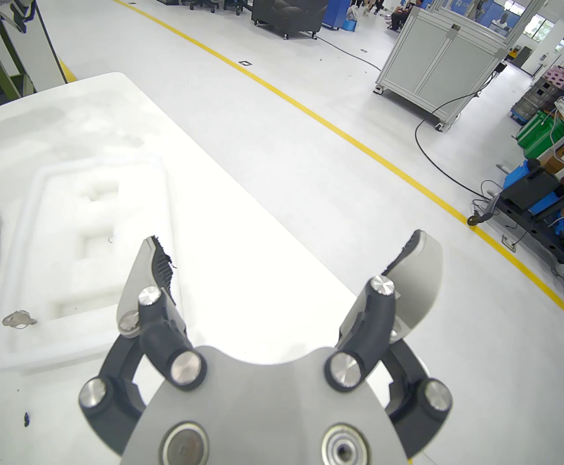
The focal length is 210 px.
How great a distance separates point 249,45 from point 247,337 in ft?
10.543

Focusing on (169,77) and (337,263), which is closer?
(337,263)

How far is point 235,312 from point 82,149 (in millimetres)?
436

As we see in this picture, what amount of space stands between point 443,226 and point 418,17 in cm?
195.7

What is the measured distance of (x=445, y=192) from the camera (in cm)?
161.8

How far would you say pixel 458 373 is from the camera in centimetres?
86.9

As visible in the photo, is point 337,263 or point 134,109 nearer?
point 134,109

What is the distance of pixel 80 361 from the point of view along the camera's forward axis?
21.4cm

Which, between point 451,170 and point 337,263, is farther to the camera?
point 451,170

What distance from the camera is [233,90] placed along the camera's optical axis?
5.838 ft

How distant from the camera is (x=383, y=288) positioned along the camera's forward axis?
0.079 metres

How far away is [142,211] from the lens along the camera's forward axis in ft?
1.047

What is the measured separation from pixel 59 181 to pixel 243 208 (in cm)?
29.0

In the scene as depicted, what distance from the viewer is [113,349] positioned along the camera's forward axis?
3.01 inches

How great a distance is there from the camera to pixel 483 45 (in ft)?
5.043

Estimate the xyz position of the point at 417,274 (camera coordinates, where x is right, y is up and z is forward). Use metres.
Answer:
(0.056, -0.019, 0.079)

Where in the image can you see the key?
(17, 319)

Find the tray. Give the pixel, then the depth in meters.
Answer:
(66, 334), 0.220 meters

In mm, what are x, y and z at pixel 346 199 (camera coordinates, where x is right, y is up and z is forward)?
(459, 165, 1325)
